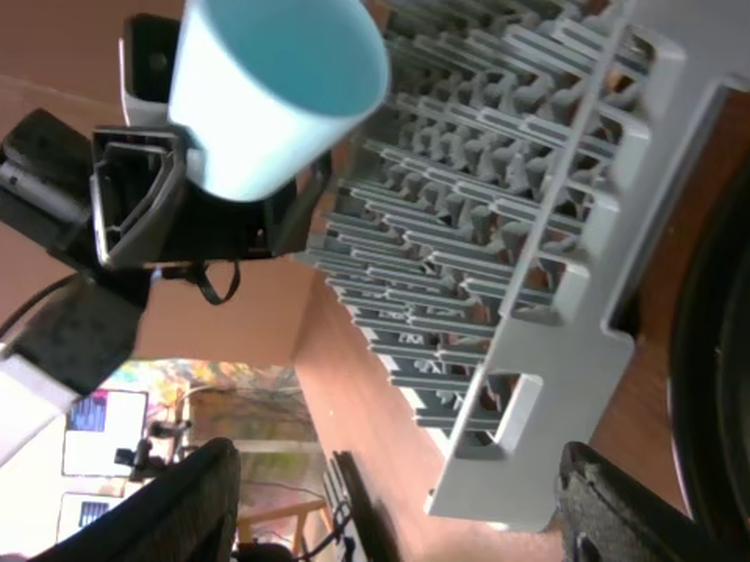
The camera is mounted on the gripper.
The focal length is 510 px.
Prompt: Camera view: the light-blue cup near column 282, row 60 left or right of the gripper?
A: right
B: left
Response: B

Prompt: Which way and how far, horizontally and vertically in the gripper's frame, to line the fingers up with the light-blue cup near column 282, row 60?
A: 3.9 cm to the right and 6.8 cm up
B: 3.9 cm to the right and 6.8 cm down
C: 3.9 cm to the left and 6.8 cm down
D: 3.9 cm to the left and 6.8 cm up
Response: D

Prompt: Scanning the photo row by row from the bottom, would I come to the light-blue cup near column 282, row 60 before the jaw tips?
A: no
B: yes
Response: A

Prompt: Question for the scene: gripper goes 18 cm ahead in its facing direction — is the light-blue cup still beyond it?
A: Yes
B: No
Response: B

